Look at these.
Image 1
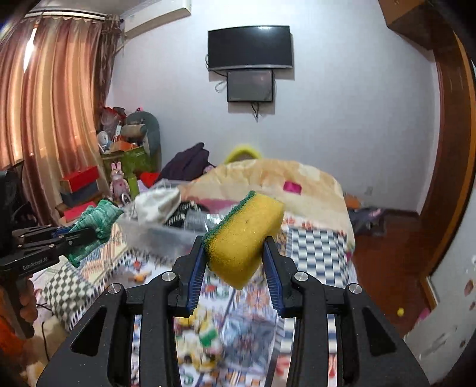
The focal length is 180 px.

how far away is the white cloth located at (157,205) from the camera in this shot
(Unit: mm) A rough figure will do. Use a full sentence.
In camera coordinates, the white cloth located at (157,205) has a depth of 330 millimeters.

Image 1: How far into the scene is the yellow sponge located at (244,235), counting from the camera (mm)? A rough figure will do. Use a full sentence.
The distance between the lens and the yellow sponge located at (244,235) is 109 millimeters.

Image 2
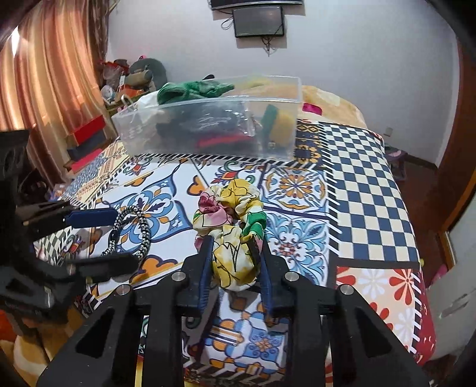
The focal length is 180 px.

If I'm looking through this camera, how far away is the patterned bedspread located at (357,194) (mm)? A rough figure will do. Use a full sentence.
The patterned bedspread located at (357,194) lies at roughly 151 millimeters from the camera.

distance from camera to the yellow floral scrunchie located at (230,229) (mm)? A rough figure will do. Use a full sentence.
The range from the camera to the yellow floral scrunchie located at (230,229) is 111 millimeters.

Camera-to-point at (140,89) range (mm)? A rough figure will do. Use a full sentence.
From the lens, the point at (140,89) is about 1427 millimeters away.

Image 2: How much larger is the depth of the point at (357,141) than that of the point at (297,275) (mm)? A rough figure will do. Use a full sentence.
The depth offset of the point at (357,141) relative to the point at (297,275) is 139 millimeters.

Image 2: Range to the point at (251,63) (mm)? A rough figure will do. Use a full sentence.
The range from the camera to the point at (251,63) is 1247 millimeters.

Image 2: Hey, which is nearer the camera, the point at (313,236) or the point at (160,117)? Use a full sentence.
Comparing the point at (313,236) and the point at (160,117), the smaller distance from the camera belongs to the point at (313,236).

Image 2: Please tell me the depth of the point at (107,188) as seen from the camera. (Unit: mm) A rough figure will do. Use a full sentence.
The range from the camera to the point at (107,188) is 214 millimeters.

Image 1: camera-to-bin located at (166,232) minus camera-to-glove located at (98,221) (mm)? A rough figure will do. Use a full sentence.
Along the depth axis, the bin located at (166,232) lies beyond the glove located at (98,221) by 67 millimeters.

